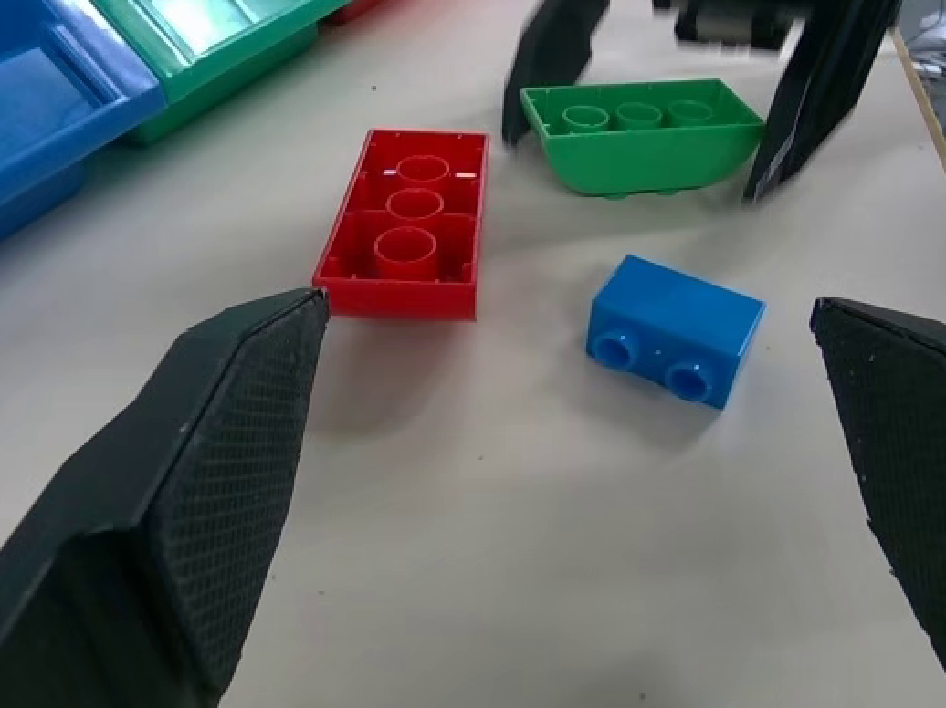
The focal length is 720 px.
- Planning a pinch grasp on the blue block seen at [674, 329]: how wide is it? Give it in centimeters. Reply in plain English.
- Edge to edge, the blue block seen at [674, 329] spans 3.1 cm.
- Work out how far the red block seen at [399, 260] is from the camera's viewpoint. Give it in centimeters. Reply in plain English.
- Looking through the camera, the red block seen at [399, 260] is about 15.4 cm away.
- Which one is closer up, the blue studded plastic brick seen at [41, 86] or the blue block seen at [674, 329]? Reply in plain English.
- For the blue studded plastic brick seen at [41, 86] versus the blue block seen at [674, 329], closer to the camera is the blue block.
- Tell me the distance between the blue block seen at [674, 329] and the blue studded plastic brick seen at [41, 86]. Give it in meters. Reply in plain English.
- Measured in 3D, the distance from the blue block seen at [674, 329] to the blue studded plastic brick seen at [41, 86] is 0.153 m.
